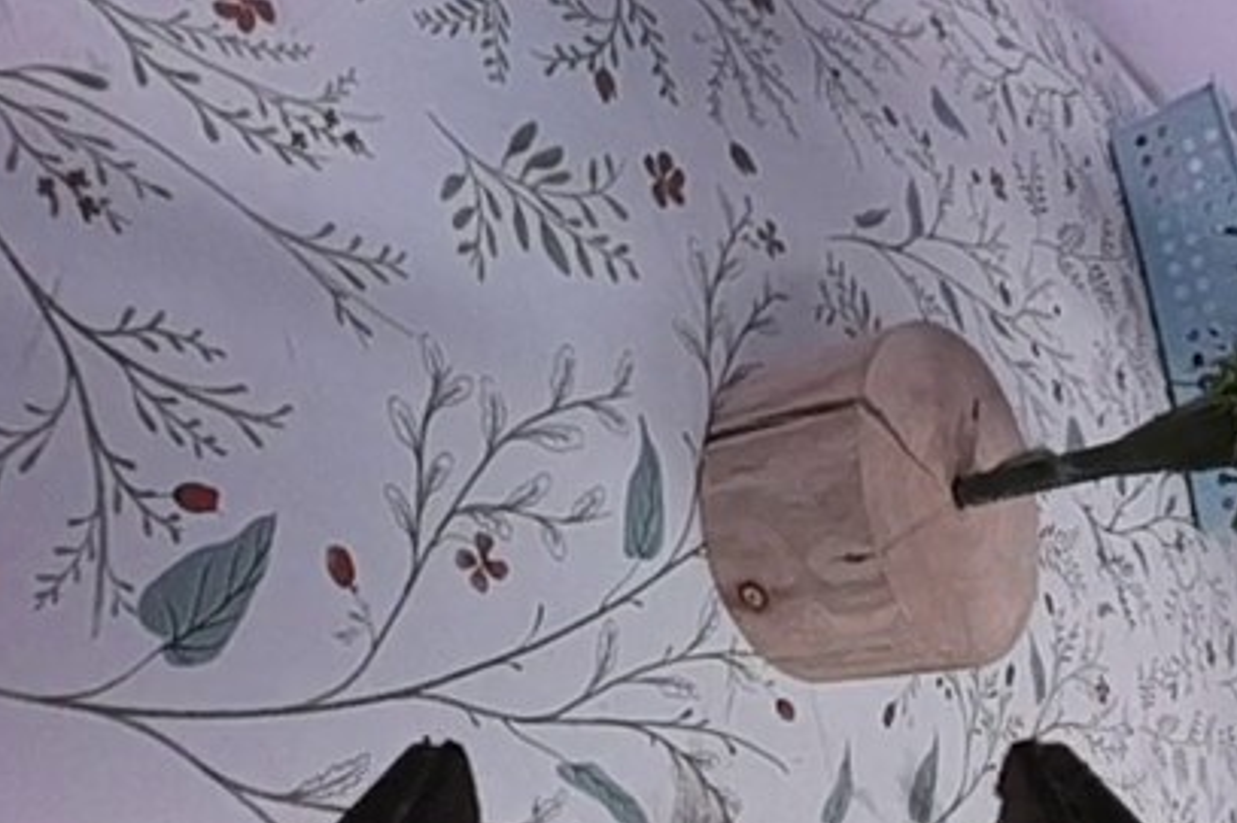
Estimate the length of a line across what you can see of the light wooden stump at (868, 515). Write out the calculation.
Physical size ≈ 8.2 cm
Edge pixels: (833, 350), (902, 671)
Size in pixels = √((902 − 833)² + (671 − 350)²) = 328 px
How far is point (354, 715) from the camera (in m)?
0.170
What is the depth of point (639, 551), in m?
0.237
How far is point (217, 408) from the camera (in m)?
0.169
